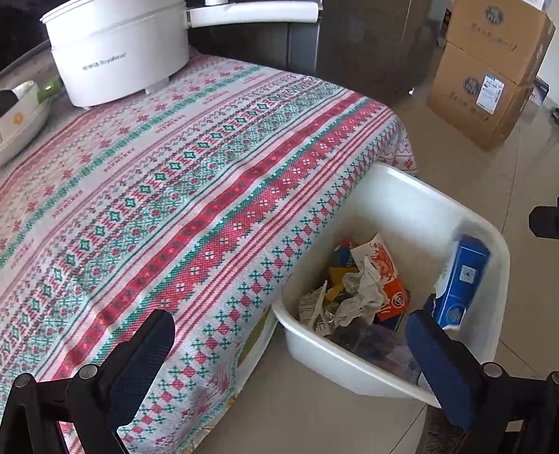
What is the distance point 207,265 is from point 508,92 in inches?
41.10

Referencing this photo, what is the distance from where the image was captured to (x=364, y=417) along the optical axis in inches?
14.04

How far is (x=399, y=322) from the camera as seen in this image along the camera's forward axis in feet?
1.253

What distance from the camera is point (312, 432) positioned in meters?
0.343

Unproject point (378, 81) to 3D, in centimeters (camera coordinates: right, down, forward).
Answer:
(28.1, -42.4, 68.4)

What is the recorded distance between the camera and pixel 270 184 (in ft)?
0.721

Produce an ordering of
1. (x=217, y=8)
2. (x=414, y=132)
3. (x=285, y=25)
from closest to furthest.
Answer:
(x=217, y=8) → (x=285, y=25) → (x=414, y=132)

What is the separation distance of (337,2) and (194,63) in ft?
0.906

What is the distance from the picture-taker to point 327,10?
366mm

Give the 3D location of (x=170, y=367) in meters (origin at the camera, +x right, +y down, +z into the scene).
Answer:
(-0.064, 0.081, 0.137)

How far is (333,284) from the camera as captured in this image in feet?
1.327

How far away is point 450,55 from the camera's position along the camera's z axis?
729 mm

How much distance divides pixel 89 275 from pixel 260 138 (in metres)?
0.195

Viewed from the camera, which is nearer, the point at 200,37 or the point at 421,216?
the point at 421,216

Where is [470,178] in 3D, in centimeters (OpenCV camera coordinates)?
(61.5, -16.1, 73.1)

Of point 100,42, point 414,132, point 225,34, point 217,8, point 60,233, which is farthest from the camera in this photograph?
point 414,132

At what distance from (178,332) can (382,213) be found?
0.297 meters

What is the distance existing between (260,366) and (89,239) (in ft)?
1.092

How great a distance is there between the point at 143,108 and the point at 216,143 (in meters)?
0.149

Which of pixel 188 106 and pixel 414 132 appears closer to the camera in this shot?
pixel 188 106

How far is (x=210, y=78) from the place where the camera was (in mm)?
353

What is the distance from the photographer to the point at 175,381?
0.438ft

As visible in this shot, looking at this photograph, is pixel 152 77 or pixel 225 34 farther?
pixel 225 34
